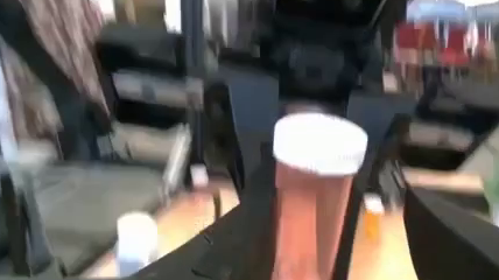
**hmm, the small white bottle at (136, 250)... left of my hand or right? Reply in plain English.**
The lateral correction needed for the small white bottle at (136, 250) is to the left.

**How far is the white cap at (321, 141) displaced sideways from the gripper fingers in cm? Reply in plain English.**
In the left-right direction, the white cap at (321, 141) is displaced from the claw by 0.6 cm left.

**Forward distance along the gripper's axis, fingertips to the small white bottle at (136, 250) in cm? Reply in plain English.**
Measured along the approach axis, the fingertips are short of the small white bottle at (136, 250) by 26.5 cm.

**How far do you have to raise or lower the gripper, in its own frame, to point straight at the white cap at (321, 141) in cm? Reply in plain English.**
In end-effector coordinates, the vertical delta from the gripper's pointing axis to the white cap at (321, 141) is 2.0 cm up.

